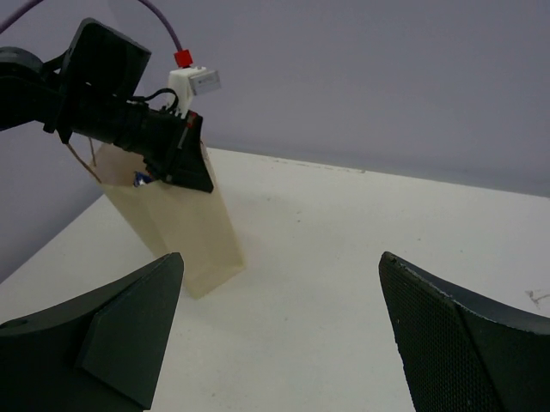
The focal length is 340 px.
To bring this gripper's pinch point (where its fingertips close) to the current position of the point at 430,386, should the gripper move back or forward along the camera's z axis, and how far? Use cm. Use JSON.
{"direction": "back", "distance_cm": 5.2}

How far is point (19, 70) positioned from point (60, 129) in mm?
64

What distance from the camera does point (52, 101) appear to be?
0.343m

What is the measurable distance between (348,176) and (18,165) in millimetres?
772

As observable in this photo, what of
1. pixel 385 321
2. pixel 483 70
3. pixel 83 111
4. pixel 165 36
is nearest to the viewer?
pixel 83 111

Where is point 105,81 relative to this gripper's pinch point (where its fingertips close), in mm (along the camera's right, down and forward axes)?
(-184, -154, 202)

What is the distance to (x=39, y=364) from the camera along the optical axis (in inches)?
2.46

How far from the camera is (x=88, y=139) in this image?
2.954 feet

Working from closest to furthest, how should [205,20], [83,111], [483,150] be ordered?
[83,111]
[483,150]
[205,20]

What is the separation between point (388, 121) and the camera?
2.509 feet

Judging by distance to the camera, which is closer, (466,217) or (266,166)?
(466,217)

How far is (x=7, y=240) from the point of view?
0.779 metres

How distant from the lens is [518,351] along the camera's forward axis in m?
0.061

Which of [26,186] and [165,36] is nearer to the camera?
[26,186]

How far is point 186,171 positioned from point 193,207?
9.0cm

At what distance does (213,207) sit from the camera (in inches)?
20.46

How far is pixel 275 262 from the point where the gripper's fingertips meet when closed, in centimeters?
52.6

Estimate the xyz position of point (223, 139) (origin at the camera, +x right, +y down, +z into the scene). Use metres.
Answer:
(-0.176, -0.218, 1.026)

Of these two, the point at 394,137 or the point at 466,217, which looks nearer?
the point at 466,217

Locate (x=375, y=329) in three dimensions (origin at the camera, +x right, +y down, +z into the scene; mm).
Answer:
(149, 189, 540)

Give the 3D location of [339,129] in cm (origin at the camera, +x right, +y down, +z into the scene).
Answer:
(14.3, -20.3, 83.2)

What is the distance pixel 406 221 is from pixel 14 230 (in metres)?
0.891

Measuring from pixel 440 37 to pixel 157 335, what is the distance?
69.7 cm

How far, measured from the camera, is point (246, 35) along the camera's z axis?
0.773m

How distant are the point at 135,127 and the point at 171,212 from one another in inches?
5.29

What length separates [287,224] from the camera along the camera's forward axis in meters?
0.739

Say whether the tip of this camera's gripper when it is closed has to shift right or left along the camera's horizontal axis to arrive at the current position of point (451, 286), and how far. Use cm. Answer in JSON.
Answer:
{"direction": "right", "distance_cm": 5.3}
